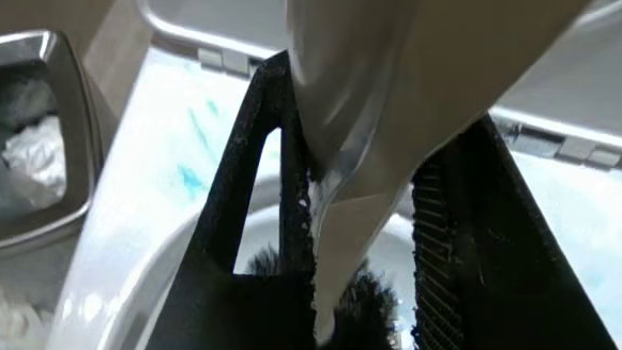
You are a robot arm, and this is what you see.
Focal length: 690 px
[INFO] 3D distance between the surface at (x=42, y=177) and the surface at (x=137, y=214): 29.1 centimetres
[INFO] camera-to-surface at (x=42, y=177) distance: 73.9 centimetres
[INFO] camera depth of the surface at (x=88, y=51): 100.7 centimetres
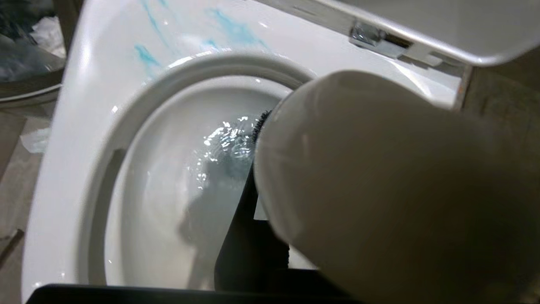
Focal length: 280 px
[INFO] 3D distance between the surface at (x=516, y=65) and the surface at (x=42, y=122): 119.2 centimetres
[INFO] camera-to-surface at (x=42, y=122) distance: 64.0 centimetres
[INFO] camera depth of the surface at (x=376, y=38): 28.4 centimetres
